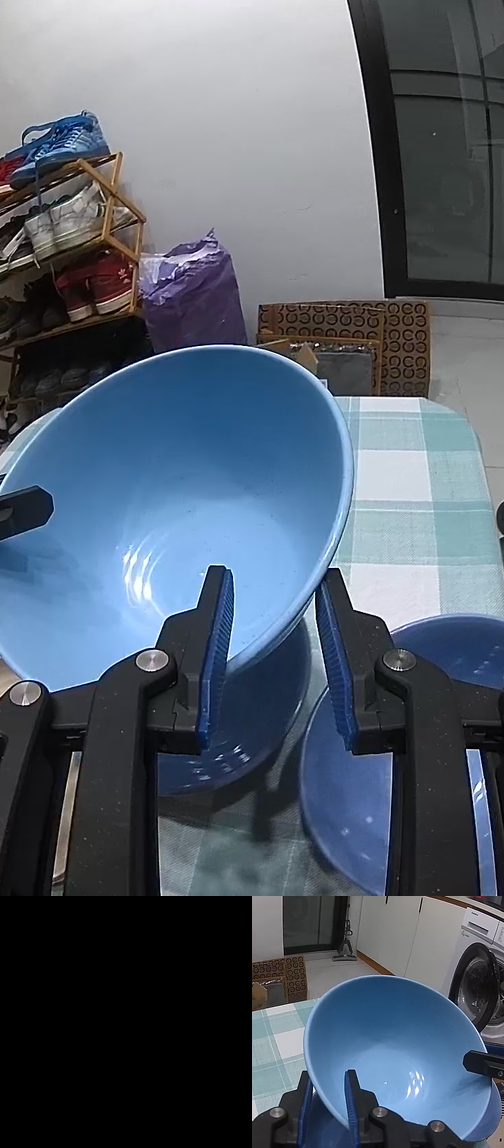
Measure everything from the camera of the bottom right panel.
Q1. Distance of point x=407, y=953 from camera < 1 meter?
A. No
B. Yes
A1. A

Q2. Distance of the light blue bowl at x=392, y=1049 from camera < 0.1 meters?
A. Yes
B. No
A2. B

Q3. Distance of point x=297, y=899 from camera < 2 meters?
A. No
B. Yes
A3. B

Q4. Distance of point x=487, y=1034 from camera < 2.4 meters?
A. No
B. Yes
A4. B

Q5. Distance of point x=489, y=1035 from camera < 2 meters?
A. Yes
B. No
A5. A

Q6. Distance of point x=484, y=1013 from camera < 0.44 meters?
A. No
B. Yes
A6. A

